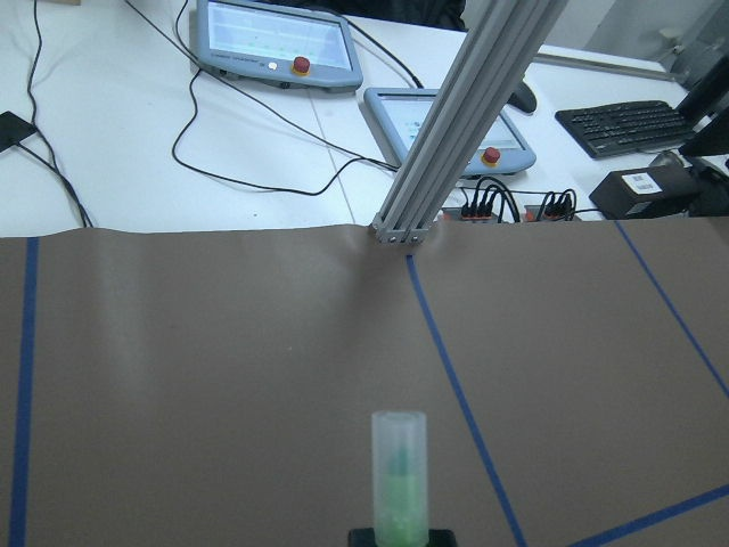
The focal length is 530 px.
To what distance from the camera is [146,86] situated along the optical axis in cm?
85.0

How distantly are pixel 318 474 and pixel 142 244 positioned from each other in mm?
293

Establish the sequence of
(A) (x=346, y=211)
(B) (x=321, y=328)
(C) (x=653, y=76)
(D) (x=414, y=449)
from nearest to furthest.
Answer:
(D) (x=414, y=449)
(B) (x=321, y=328)
(A) (x=346, y=211)
(C) (x=653, y=76)

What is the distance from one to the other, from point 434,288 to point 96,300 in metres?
0.37

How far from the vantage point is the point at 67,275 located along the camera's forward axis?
19.85 inches

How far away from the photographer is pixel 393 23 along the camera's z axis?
4.001 ft

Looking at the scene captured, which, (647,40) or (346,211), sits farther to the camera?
(647,40)

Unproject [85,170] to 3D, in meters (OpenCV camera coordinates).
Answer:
(-0.378, -0.143, 0.717)

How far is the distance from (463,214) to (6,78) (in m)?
0.71

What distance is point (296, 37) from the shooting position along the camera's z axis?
39.72 inches

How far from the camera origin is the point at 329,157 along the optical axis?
88.6 cm

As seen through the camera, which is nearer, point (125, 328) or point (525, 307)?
point (125, 328)

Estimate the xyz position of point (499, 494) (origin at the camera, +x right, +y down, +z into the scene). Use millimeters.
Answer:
(130, 211, 511)

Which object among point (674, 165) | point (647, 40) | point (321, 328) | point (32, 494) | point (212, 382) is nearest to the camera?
point (32, 494)

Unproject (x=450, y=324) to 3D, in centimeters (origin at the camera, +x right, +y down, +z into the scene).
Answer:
(10.0, 5.6, 61.5)

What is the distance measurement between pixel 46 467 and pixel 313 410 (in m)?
0.22

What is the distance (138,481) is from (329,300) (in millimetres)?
255

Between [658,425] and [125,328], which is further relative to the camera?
[658,425]

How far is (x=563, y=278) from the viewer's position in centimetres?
72.5

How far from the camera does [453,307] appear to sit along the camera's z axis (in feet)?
2.08

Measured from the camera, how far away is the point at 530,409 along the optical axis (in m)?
0.58

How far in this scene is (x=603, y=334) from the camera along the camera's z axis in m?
0.69

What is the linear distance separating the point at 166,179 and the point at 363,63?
525mm
